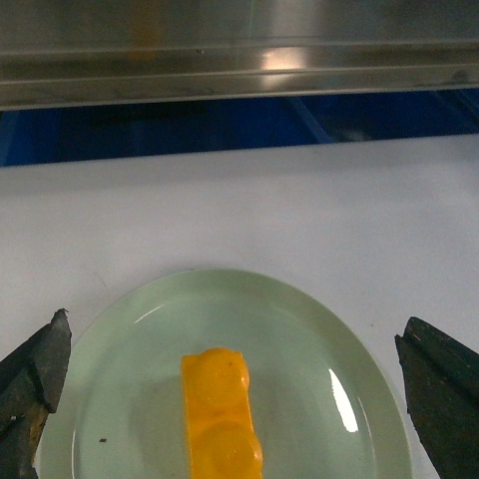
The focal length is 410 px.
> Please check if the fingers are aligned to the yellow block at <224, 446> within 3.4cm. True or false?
False.
